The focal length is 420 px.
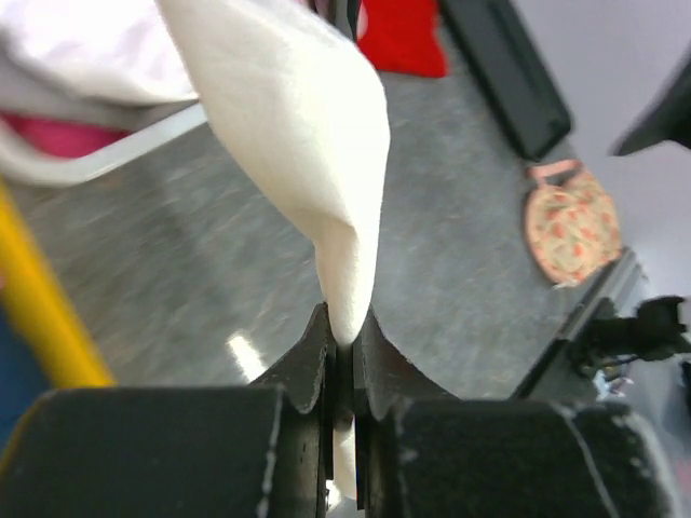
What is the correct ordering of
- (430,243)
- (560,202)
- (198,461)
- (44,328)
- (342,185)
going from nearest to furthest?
(198,461) → (342,185) → (44,328) → (430,243) → (560,202)

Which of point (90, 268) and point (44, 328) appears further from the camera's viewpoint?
point (90, 268)

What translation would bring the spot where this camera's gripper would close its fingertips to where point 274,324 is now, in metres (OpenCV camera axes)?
(-0.072, 0.042, 0.257)

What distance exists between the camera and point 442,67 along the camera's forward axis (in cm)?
64.9

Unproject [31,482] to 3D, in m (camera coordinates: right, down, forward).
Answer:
(-0.023, 0.016, 0.030)

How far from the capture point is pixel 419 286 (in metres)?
0.527

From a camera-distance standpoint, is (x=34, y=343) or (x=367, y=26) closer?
(x=34, y=343)

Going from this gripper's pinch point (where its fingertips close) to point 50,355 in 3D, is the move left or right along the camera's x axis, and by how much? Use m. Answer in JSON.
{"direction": "left", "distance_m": 0.193}

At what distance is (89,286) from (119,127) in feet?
0.405

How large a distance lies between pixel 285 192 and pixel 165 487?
0.078 meters

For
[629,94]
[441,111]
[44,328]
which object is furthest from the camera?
[629,94]

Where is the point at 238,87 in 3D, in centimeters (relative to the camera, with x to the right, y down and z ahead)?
(-2.4, -3.6, 8.8)

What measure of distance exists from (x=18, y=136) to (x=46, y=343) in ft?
0.477

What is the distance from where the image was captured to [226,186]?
411 millimetres

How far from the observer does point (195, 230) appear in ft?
1.259

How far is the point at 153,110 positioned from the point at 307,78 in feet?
0.853

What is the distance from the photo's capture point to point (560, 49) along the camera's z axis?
2.780 feet

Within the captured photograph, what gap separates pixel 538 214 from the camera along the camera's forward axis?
696mm

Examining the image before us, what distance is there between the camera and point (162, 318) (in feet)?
1.151

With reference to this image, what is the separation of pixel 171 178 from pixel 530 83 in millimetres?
740

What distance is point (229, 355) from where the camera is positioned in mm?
375

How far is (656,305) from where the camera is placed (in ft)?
2.104

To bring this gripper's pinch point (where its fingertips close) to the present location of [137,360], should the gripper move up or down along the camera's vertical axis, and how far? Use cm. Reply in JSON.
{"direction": "down", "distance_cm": 6.1}

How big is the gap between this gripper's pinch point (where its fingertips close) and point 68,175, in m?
0.198

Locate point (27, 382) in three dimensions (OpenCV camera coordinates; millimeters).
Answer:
(-210, 79, 270)

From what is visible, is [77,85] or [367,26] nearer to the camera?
[77,85]

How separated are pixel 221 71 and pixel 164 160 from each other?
33.3 centimetres
